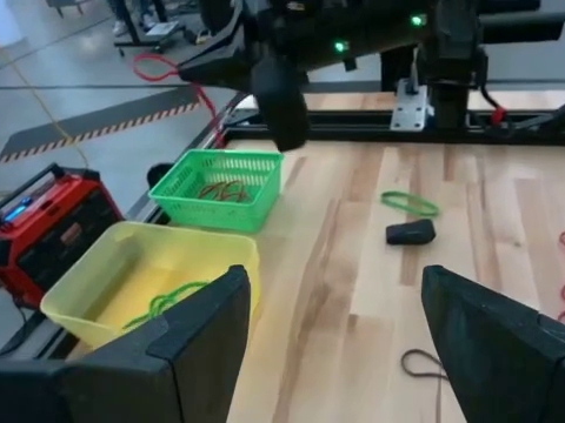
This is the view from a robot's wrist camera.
Report the depth value at the point at (211,393). Report lengths in millimetres.
Answer:
Measured from the camera, the point at (211,393) is 76 millimeters away.
Looking at this photo, would you say the point at (78,347) is nearer to the camera than the point at (336,174)? Return a boolean.
Answer:
true
Less than 1000 millimeters from the camera: is that where the point at (409,179) is? Return a boolean.
Answer:
true
How far off is the point at (44,41) from whoever took this picture, in millimetres?
Answer:
From where the picture was taken, the point at (44,41) is about 4963 millimeters away.
how far apart the point at (78,347) and the point at (336,174)
Report lengths in millimetres.
Answer:
The distance from the point at (78,347) to the point at (336,174) is 380 millimeters.
How far into the scene is the point at (524,396), counting from the camera, in millimetres?
Answer:
In camera coordinates, the point at (524,396) has a depth of 62 millimeters.
I want to know how far the point at (113,165) is from the camera. Report lengths in millimetres.
Answer:
The range from the camera to the point at (113,165) is 2455 millimeters.
how far the point at (409,179) from the point at (524,396)
Report lengths in millimetres.
Answer:
Taking depth into account, the point at (409,179) and the point at (524,396) are 480 millimeters apart.
